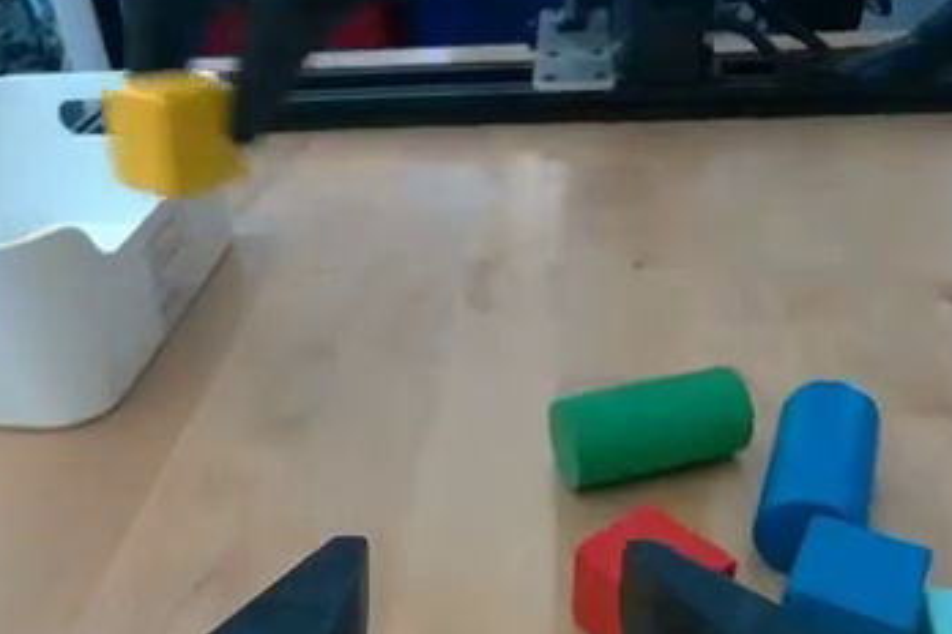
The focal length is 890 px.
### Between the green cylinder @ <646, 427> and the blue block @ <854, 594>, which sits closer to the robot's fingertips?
the blue block

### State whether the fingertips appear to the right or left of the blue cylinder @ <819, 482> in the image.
left

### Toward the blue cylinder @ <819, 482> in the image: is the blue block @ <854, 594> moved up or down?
up

